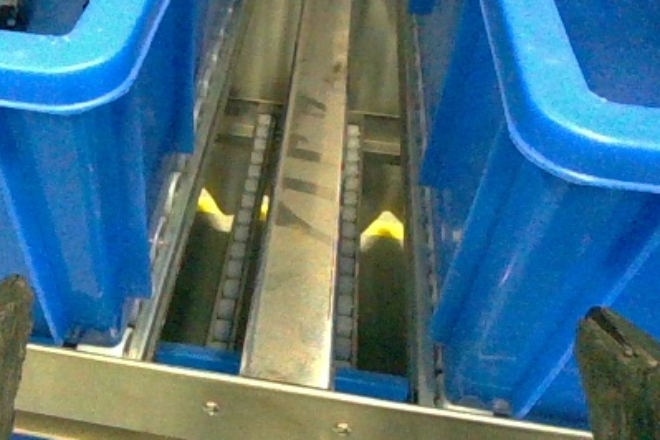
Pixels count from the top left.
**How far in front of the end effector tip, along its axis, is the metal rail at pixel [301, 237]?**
19 cm

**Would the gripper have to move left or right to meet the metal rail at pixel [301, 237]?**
right

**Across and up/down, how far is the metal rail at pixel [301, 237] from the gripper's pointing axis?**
right: 2 cm, then down: 13 cm

